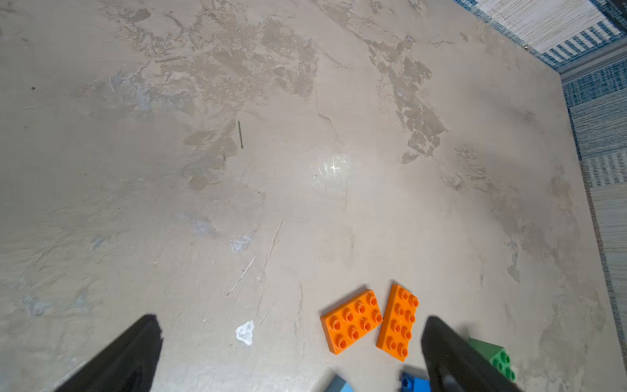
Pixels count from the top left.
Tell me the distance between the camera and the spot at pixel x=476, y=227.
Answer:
About 407 millimetres.
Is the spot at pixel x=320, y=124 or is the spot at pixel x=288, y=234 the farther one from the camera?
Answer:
The spot at pixel x=320, y=124.
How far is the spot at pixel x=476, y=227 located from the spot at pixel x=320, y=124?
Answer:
About 272 millimetres.
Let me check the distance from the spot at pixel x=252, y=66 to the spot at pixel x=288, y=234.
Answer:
About 170 millimetres.
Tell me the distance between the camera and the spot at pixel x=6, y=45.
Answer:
About 177 millimetres.
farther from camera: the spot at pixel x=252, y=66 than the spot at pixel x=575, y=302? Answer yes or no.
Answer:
No.
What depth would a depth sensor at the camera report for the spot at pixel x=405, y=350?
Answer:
About 298 millimetres.
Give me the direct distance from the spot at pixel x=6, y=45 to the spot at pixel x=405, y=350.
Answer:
About 429 millimetres.
